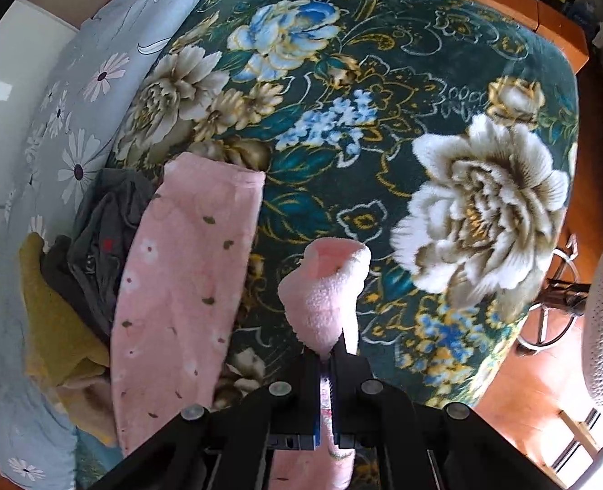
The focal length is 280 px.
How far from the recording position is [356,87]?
1.067ft

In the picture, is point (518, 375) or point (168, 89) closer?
point (168, 89)

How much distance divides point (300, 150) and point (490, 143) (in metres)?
0.248

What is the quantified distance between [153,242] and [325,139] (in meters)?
0.276

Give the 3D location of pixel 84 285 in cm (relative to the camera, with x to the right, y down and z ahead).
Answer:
(-34.7, 5.8, 34.0)

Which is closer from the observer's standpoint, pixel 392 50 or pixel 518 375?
pixel 392 50

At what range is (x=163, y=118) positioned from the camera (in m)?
0.421

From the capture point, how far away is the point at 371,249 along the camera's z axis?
31.2 cm

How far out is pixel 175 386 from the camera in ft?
1.165

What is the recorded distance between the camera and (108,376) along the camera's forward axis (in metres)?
0.377

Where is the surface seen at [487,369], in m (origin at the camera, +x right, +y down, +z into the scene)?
(0.234, 0.156, 0.269)

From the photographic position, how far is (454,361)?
0.275 meters

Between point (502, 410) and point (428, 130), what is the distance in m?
0.988

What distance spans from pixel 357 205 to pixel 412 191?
0.067 metres

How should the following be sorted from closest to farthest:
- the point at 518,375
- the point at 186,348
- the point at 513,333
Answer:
the point at 513,333 < the point at 186,348 < the point at 518,375

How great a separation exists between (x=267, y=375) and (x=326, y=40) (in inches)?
19.38

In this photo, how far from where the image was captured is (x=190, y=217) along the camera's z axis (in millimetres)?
358

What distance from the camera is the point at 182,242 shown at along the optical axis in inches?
14.09

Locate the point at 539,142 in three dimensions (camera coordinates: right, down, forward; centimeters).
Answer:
(31.7, -14.6, 25.4)

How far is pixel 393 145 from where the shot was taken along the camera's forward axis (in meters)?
0.309

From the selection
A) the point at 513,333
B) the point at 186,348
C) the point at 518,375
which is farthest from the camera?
the point at 518,375

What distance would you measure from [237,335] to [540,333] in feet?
2.537
